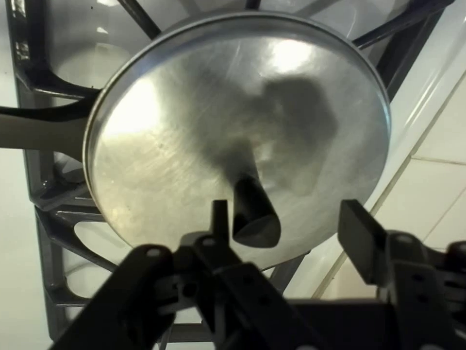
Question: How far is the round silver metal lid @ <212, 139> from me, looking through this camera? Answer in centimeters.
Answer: Depth: 16.6 centimeters.

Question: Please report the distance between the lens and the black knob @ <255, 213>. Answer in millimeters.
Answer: Looks like 157 millimeters.

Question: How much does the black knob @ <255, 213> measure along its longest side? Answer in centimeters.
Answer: Somewhere around 3.3 centimeters.

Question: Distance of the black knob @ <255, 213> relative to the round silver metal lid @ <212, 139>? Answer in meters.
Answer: Looks like 0.040 meters.

